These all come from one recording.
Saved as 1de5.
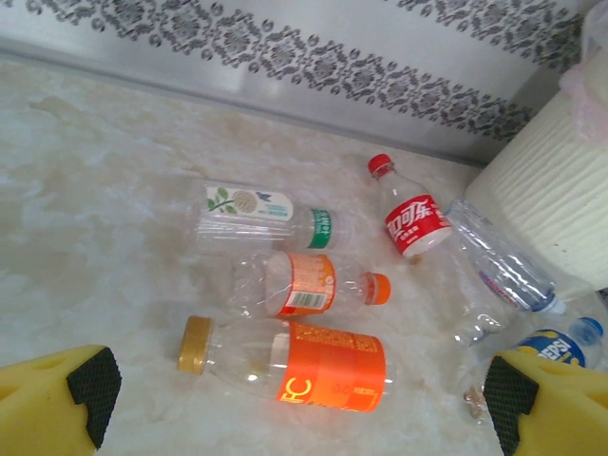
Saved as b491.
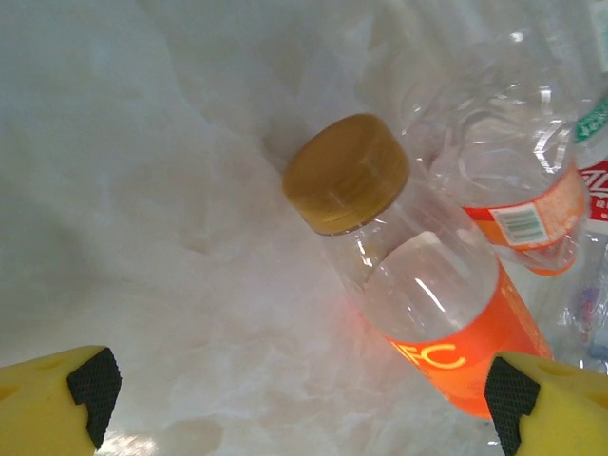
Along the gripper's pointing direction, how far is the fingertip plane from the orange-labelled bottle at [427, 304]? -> ~3.9 cm.
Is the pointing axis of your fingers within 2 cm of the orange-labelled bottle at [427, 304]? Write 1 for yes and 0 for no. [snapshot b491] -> 0
